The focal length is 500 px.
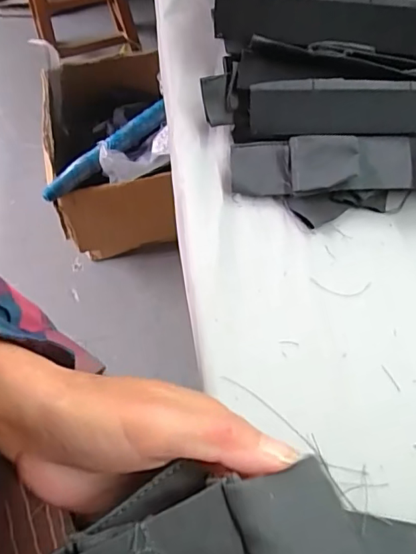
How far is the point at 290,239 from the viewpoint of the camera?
38.5cm

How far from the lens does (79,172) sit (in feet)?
3.236

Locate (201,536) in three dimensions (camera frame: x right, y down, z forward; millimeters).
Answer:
(-1, 96, 200)

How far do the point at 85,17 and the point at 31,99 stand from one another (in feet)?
1.265

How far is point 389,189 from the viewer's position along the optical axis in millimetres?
390

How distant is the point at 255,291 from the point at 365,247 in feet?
0.317

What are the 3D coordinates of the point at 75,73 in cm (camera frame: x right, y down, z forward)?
(-32.6, -50.7, 121.0)

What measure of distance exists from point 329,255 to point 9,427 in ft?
0.802

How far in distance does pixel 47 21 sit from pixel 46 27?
27 millimetres

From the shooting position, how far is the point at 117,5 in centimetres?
150.4

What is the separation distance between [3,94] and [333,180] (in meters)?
1.477

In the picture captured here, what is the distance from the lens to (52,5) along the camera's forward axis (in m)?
1.587

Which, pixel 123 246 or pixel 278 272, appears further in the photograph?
pixel 123 246

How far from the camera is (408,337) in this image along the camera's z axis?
1.154ft

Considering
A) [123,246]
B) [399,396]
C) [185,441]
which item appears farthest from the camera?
[123,246]

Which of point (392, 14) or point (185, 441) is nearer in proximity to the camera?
point (185, 441)

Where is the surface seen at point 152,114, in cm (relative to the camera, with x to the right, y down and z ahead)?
(-11.9, -35.3, 105.4)

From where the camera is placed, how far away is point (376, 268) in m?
0.374

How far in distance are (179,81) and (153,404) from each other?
35.2 cm

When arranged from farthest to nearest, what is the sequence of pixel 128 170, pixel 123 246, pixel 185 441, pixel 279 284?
pixel 123 246
pixel 128 170
pixel 279 284
pixel 185 441

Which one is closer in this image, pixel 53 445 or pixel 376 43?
pixel 53 445

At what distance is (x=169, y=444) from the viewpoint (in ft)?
0.686

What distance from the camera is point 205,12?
50.2 cm
